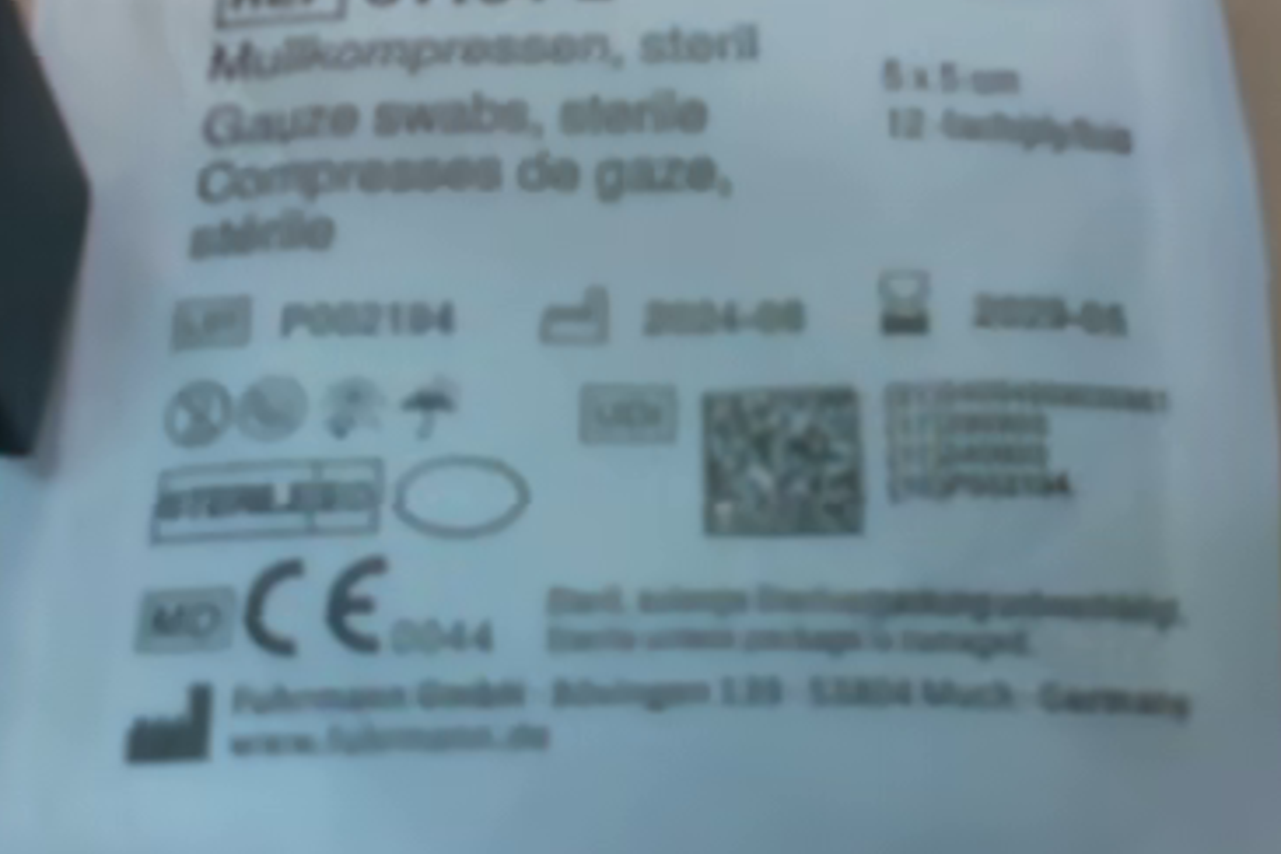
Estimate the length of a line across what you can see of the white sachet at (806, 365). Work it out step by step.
Physical size ≈ 6.8 cm
Endpoints: (55, 416), (1270, 335)
Size in pixels = √((1270 − 55)² + (416 − 335)²) = 1218 px
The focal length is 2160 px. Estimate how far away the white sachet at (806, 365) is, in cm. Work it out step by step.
Depth = focal length × physical size ÷ size in pixels = 2160 × 6.8 ÷ 1218 = 12.1 cm
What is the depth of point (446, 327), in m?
0.119
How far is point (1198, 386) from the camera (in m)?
0.118
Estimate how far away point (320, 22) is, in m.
0.128
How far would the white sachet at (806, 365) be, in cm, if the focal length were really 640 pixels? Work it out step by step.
Depth = focal length × physical size ÷ size in pixels = 640 × 6.8 ÷ 1218 = 3.6 cm
